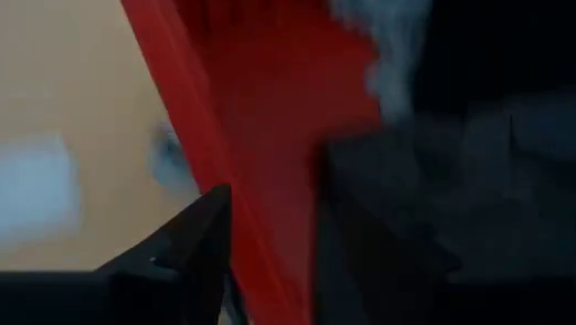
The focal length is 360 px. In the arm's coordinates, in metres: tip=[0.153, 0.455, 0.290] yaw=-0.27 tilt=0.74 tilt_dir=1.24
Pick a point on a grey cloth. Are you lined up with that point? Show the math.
Grey cloth: at (484, 187)
Spot straight below the gripper: (254, 260)
Offset right in the image: about 0.194 m
Offset up in the image: about 0.055 m
Image right, in the arm's axes = (cos(yaw), sin(yaw)) = (cos(-0.27), sin(-0.27)) = (0.964, -0.267)
Image up, in the arm's axes = (-sin(yaw), cos(yaw)) = (0.267, 0.964)
Move = offset right * image right + offset up * image up = 0.194 * (0.964, -0.267) + 0.055 * (0.267, 0.964) = (0.202, 0.001) m
Goal = tip + move = (0.153, 0.455) + (0.202, 0.001) = (0.355, 0.456) m
Length of the move = sqrt(0.202^2 + 0.001^2) = 0.202 m
Lined up (within 0.02 m)? 0.202 >= 0.02, so no
